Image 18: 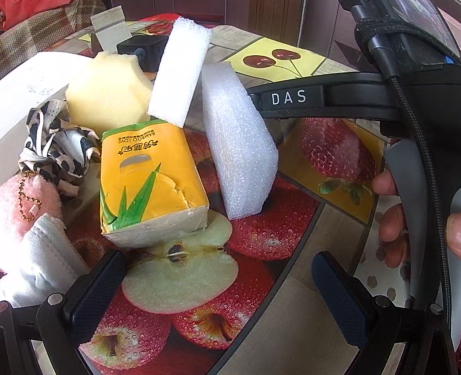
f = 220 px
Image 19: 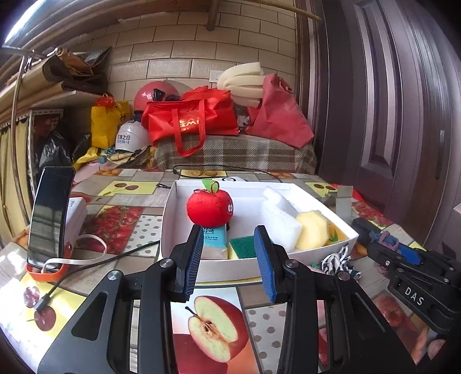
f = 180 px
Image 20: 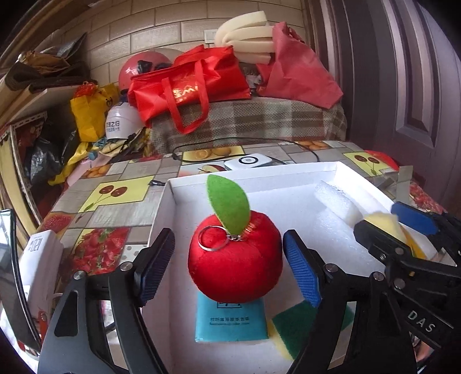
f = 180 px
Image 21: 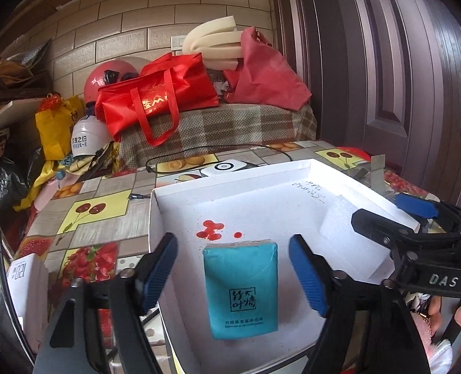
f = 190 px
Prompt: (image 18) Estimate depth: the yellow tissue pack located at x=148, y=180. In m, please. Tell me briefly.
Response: I'd estimate 0.101 m.

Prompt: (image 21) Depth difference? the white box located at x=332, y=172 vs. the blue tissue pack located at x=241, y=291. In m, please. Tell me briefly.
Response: Close to 0.191 m.

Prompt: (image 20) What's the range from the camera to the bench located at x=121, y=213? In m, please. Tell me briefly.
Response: It's about 0.254 m away.

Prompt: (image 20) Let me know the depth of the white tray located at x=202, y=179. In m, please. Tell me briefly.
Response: Close to 0.250 m.

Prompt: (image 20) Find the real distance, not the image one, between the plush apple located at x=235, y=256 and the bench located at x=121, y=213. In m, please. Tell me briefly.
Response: About 0.242 m apart.

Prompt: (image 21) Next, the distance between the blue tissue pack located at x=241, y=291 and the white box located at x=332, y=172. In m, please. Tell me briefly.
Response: My estimate is 0.275 m.

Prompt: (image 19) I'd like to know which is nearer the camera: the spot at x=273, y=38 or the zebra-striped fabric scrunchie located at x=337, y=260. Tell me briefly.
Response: It looks like the zebra-striped fabric scrunchie located at x=337, y=260 is nearer.

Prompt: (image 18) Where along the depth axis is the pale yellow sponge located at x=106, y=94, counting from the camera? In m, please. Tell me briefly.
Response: It's about 0.129 m away.

